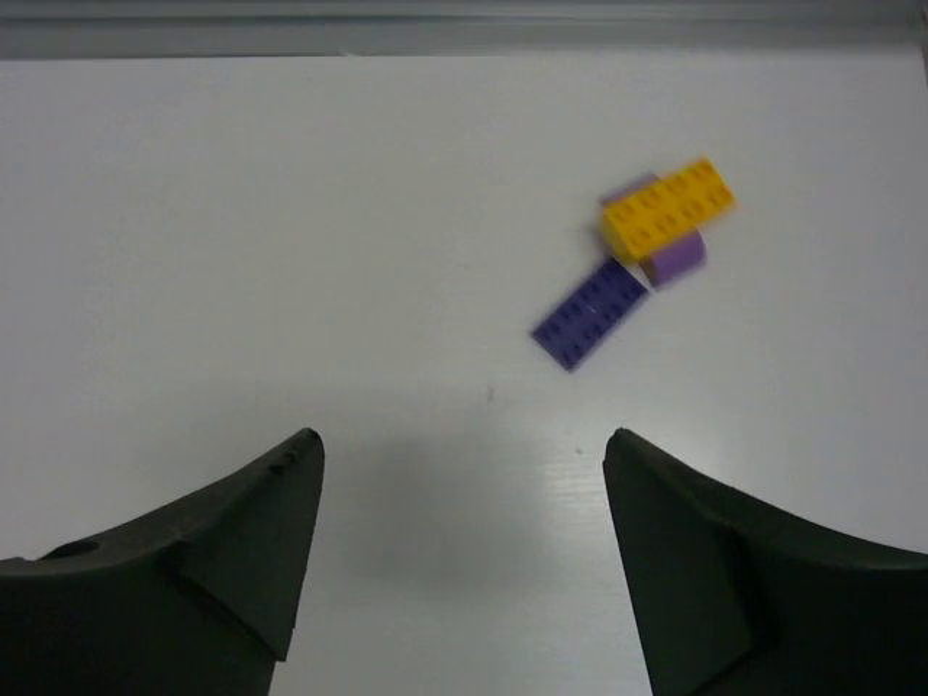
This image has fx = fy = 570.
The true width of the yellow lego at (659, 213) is 3.0 cm.
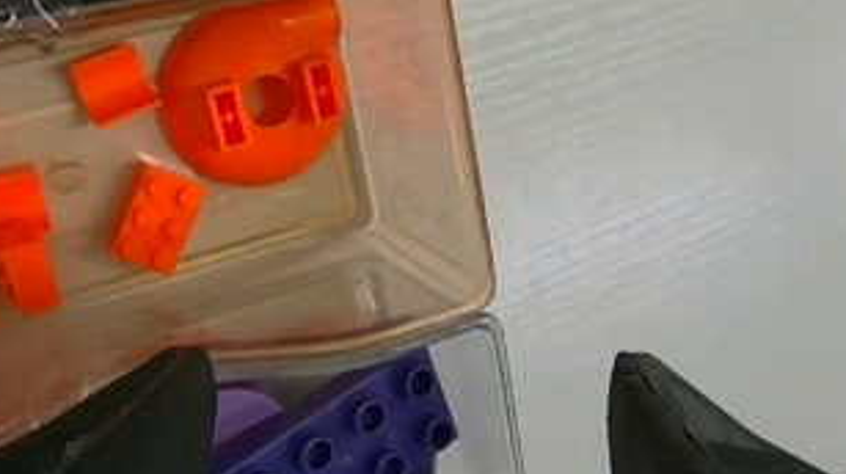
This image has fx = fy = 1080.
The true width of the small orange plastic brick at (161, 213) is 1.6 cm.
